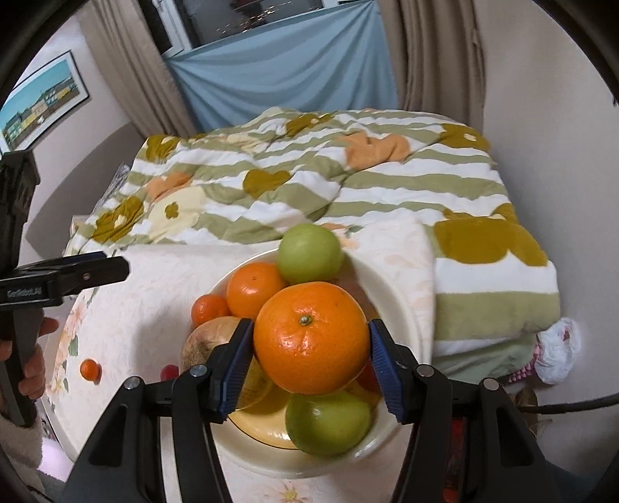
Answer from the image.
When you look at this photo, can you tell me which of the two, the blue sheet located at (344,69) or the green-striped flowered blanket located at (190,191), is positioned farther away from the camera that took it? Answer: The blue sheet
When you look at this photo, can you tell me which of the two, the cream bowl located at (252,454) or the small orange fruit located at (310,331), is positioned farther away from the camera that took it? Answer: The cream bowl
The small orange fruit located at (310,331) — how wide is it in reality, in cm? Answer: 5.2 cm
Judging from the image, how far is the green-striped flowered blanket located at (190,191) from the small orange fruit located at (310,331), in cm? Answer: 81.4 cm
